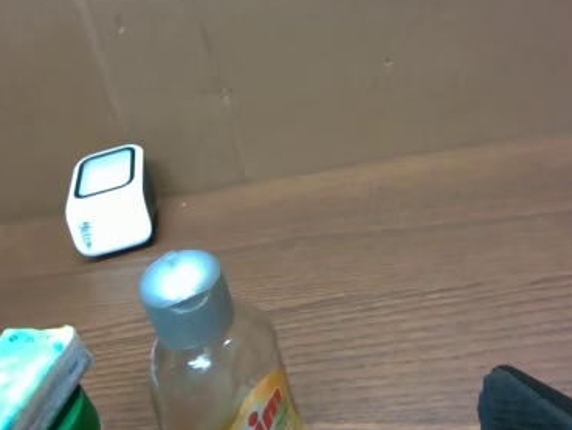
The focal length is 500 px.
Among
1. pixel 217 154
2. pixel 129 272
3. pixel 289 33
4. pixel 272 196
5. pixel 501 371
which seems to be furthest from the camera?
pixel 217 154

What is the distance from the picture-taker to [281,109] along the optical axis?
60.4cm

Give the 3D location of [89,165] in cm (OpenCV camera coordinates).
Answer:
(-23.9, -6.0, 59.0)

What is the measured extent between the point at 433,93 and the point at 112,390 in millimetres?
448

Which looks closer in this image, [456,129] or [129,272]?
[129,272]

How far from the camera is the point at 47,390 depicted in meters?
0.229

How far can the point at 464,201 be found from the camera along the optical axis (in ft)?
1.634

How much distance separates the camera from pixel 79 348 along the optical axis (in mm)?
254

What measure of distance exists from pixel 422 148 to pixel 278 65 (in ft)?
0.641

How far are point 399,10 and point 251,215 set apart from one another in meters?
0.270

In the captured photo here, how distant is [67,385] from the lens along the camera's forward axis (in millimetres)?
242

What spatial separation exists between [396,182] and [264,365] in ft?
1.317

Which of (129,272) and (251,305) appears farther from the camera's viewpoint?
(129,272)

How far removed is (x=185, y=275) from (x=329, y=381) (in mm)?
195

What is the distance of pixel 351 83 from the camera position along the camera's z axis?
0.579 metres

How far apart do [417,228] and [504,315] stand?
0.437 feet

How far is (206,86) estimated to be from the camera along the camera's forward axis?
1.965 ft

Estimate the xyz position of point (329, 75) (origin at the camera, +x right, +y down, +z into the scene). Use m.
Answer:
(0.048, -0.160, 0.577)

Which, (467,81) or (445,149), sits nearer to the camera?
(467,81)

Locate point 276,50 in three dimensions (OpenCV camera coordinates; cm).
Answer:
(-1.2, -18.7, 56.9)

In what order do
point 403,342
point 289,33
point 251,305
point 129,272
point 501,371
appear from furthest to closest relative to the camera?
point 289,33, point 129,272, point 251,305, point 403,342, point 501,371

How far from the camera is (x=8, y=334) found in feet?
0.851

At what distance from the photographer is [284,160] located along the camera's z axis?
63.6 centimetres
